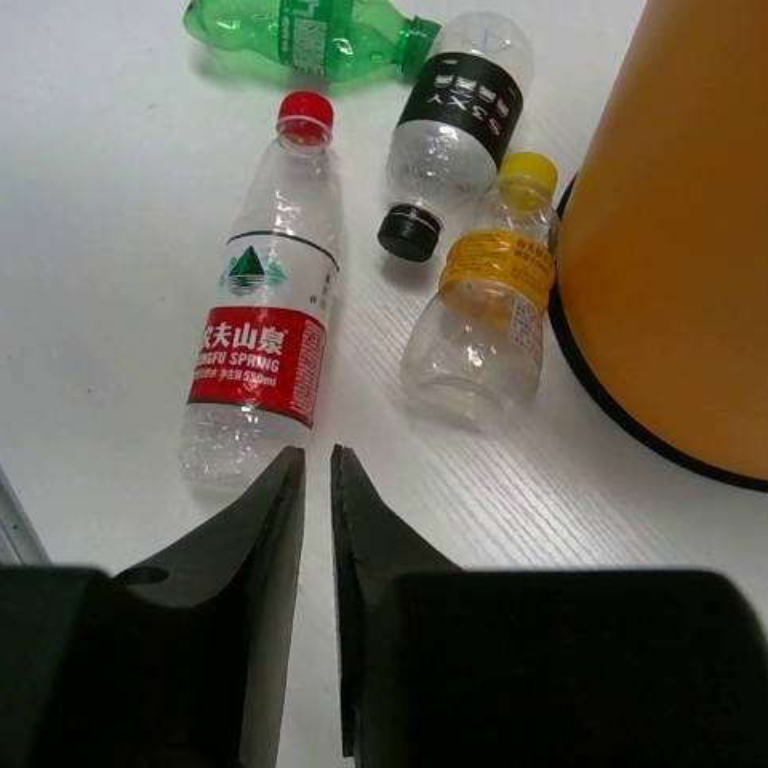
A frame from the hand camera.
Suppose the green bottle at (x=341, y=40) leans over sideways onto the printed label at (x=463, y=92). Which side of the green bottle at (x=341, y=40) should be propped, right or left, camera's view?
Right
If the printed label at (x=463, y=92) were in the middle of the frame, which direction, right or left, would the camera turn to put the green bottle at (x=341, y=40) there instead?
Left
